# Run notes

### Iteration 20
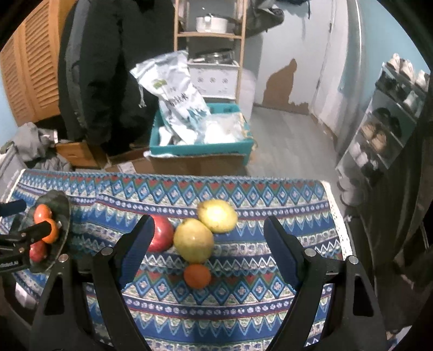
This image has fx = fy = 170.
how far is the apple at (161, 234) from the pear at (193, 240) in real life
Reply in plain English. About 0.05 m, straight-line.
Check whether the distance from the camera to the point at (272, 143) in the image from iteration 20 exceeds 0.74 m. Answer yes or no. yes

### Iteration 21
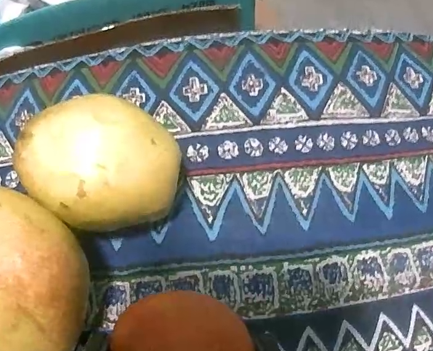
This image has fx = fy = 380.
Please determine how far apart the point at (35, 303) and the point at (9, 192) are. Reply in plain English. About 0.05 m.

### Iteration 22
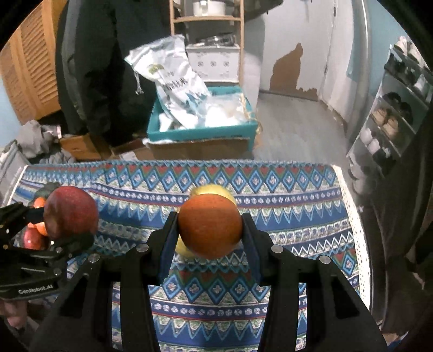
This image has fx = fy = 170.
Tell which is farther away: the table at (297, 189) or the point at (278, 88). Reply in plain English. That would be the point at (278, 88).
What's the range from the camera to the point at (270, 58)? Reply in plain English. That's 1.15 m.
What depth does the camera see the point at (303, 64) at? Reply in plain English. Around 1.13 m.
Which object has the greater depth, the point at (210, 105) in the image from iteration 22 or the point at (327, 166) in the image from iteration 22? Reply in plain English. That would be the point at (210, 105) in the image from iteration 22.
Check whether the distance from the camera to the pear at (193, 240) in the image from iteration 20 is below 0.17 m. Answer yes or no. no
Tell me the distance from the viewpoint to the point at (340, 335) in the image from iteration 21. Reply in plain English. Its depth is about 0.15 m.
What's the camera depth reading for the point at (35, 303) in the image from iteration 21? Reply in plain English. Depth: 0.12 m.
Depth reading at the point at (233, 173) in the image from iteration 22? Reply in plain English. That's 0.34 m.
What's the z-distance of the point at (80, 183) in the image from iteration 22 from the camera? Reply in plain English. I'd estimate 0.35 m.
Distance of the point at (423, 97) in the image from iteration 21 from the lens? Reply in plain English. That's 0.22 m.
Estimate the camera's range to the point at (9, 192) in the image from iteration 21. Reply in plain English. 0.14 m, roughly.
